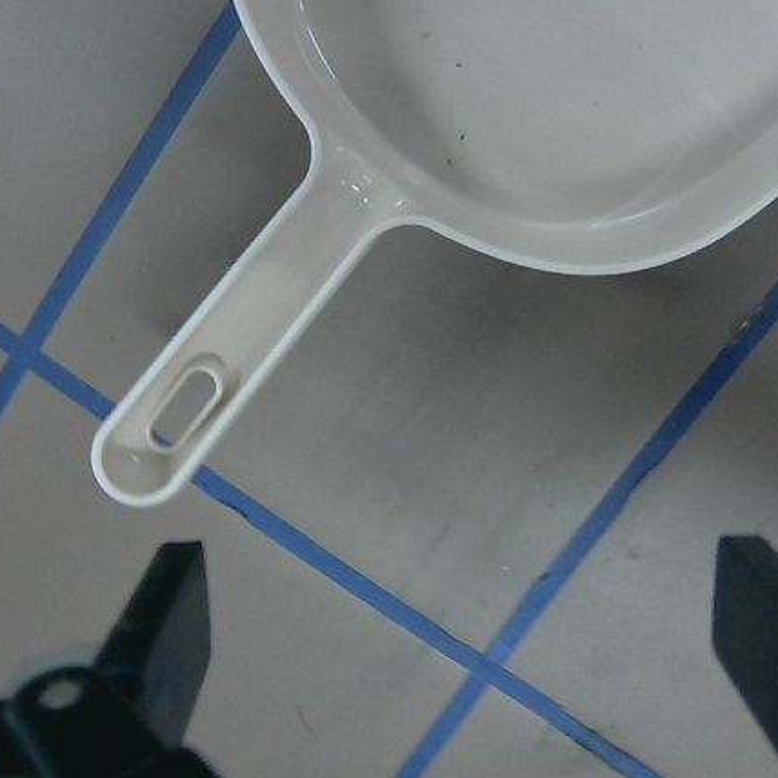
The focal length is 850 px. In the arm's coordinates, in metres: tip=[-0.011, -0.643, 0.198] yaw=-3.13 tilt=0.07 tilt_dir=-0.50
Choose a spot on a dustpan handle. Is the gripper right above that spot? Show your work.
Dustpan handle: pixel (280, 282)
Going straight down, the gripper lands at: (466, 357)
Error right in the image ≈ -0.059 m
Error up in the image ≈ 0.039 m
Image right, in the arm's axes = (cos(yaw), sin(yaw)) = (cos(-3.13), sin(-3.13)) = (-1.000, -0.012)
Image up, in the arm's axes = (-sin(yaw), cos(yaw)) = (0.012, -1.000)
Move = error right × image right + error up × image up = -0.059 × (-1.000, -0.012) + 0.039 × (0.012, -1.000) = (0.059, -0.038) m
New position = tip + move = (-0.011, -0.643) + (0.059, -0.038) = (0.048, -0.681) m
Distance to move = √(0.059² + (-0.038)²) = 0.070 m
Lined up (within 0.02 m)? 0.070 ≥ 0.02, so no
